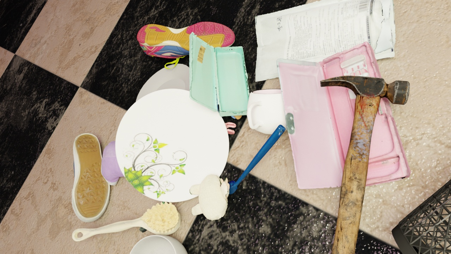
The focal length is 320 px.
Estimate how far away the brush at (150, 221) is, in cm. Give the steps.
Edge pixels: (74, 230), (180, 222)
Physical span parallel to the image plane ≈ 22.2 cm
Span in the image = √((180 - 74)² + (230 - 222)²) = 106 px
Depth = focal length · physical span / span in the image = 320 · 22.2 / 106 = 67.0 cm
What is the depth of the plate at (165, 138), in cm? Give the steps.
Edge pixels: (115, 145), (228, 145)
Physical span parallel to the image plane ≈ 23.5 cm
Span in the image = 228 - 115 = 113 px
Depth = focal length · physical span / span in the image = 320 · 23.5 / 113 = 66.5 cm
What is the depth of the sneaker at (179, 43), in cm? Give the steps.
Edge pixels: (138, 41), (235, 38)
Physical span parallel to the image plane ≈ 24.1 cm
Span in the image = √((235 - 138)² + (41 - 38)²) = 97 px
Depth = focal length · physical span / span in the image = 320 · 24.1 / 97 = 79.5 cm
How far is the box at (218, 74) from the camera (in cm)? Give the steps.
Edge pixels: (191, 33), (245, 115)
Physical span parallel to the image plane ≈ 20.3 cm
Span in the image = √((245 - 191)² + (115 - 33)²) = 98 px
Depth = focal length · physical span / span in the image = 320 · 20.3 / 98 = 66.3 cm
